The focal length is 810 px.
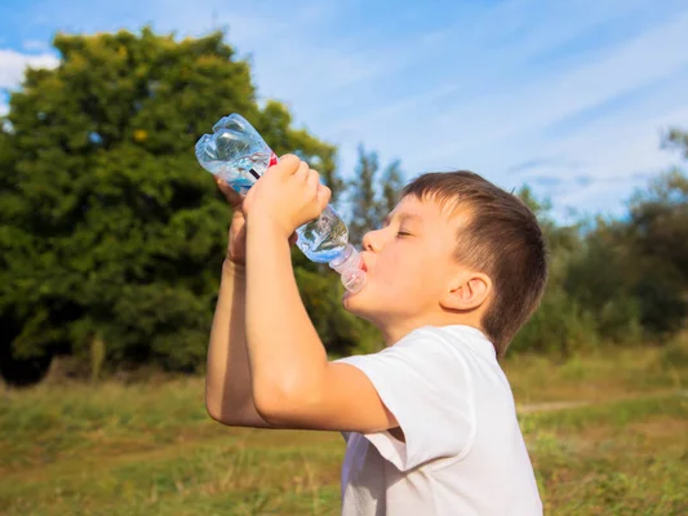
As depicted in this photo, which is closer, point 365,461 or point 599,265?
point 365,461

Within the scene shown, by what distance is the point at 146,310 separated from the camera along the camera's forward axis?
619 inches

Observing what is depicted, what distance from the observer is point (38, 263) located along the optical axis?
53.5ft

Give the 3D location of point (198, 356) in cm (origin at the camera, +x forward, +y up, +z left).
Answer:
(1648, -200, 296)

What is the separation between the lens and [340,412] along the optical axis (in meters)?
1.55

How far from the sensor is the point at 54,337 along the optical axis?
16668 mm

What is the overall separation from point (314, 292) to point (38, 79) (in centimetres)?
732

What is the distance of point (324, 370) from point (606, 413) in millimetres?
8487

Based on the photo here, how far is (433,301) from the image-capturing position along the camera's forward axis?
2.02m

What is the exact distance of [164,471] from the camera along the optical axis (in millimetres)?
5463

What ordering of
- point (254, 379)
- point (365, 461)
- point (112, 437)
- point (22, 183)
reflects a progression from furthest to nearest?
point (22, 183) > point (112, 437) > point (365, 461) > point (254, 379)

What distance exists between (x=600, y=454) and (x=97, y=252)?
12.7 metres

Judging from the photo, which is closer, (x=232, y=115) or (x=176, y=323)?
(x=232, y=115)

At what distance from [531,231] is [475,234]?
0.68 feet

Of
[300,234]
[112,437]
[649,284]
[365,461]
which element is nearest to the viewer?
[365,461]

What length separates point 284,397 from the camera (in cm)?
150

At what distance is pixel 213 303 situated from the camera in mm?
17513

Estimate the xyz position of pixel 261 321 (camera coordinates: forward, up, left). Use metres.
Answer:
(1.55, -0.12, 0.16)

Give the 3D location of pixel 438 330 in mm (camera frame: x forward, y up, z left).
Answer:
(1852, -167, -216)

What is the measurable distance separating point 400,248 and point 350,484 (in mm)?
597

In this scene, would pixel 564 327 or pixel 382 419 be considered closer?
pixel 382 419

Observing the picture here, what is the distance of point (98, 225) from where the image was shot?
15943 millimetres

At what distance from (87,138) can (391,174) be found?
46.0 ft
